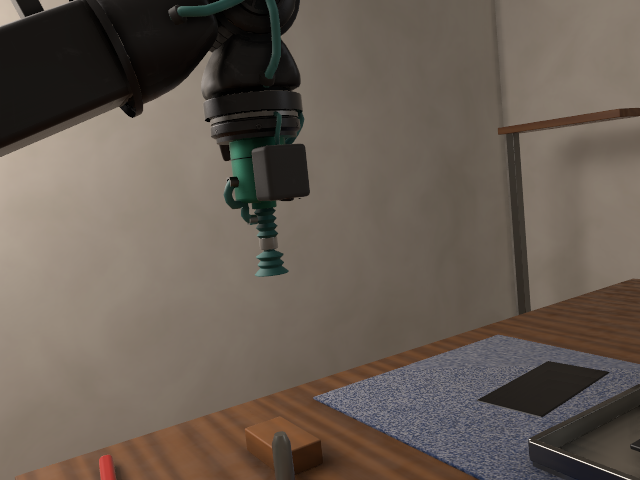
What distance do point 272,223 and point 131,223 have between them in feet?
5.914

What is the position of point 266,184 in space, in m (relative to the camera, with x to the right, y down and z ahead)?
(-0.035, -0.036, 0.388)

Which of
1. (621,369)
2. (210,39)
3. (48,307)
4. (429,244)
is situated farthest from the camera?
(429,244)

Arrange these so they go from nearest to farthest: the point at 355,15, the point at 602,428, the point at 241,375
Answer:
the point at 602,428, the point at 241,375, the point at 355,15

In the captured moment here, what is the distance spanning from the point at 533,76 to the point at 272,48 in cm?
287.2

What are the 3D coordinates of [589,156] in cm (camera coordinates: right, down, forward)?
(125.4, -38.8, 276.1)

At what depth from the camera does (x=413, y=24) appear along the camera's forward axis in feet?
9.147

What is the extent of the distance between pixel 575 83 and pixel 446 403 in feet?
7.195

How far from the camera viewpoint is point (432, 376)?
4.038 feet

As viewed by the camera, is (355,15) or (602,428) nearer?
(602,428)

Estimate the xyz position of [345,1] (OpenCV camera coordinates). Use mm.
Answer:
(111, -1035, 2576)

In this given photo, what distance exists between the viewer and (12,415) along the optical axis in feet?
6.325

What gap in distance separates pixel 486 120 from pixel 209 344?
1823mm

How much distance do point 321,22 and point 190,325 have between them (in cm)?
136.7

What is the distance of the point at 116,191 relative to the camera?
2082 millimetres

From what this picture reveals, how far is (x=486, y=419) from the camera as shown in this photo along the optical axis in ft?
3.282

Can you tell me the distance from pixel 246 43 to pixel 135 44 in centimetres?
7.2

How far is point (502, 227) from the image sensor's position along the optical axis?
316.8 centimetres

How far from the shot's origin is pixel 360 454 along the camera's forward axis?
0.936 meters

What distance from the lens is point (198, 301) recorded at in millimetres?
2259

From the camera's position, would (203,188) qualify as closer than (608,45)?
Yes

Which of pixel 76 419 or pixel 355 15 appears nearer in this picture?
pixel 76 419

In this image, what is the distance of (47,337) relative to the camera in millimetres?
1977
